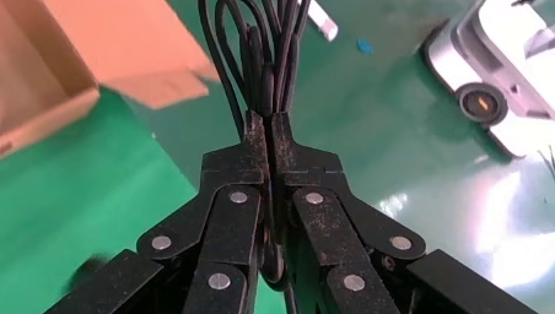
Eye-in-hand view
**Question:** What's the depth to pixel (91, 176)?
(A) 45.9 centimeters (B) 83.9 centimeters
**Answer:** A

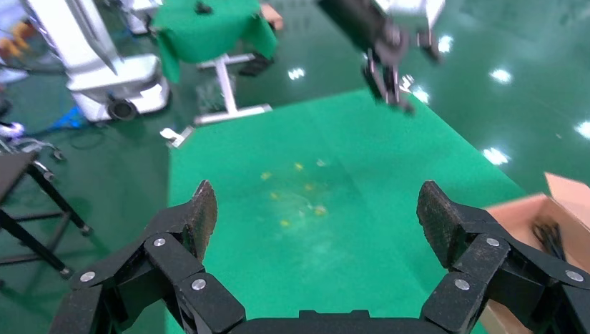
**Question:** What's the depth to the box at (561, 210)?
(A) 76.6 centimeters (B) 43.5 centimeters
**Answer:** B

